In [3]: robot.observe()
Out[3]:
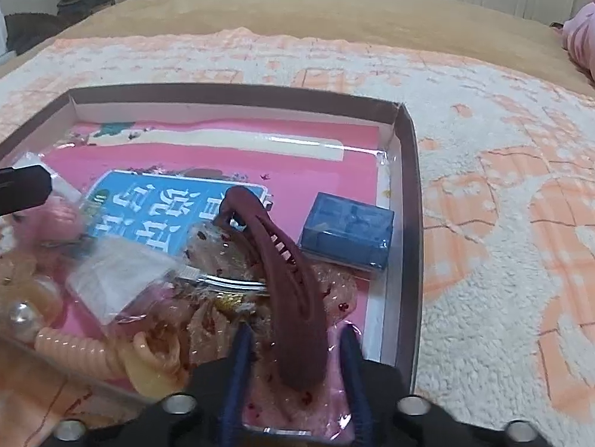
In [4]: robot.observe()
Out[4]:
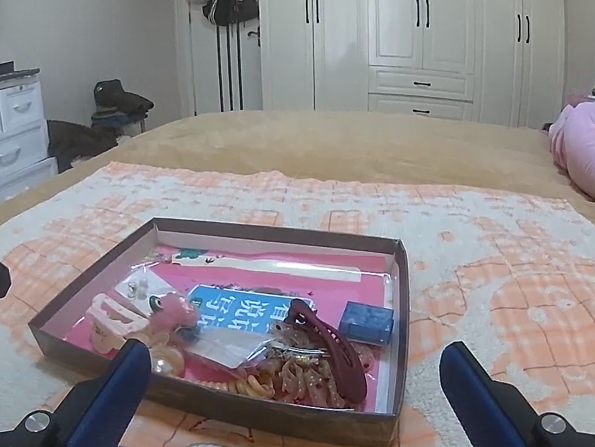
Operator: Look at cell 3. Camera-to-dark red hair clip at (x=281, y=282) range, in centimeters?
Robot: 13.2cm
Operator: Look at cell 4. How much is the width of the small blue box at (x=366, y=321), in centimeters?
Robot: 4.2cm
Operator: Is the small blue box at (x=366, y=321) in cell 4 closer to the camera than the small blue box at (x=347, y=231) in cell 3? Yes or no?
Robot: no
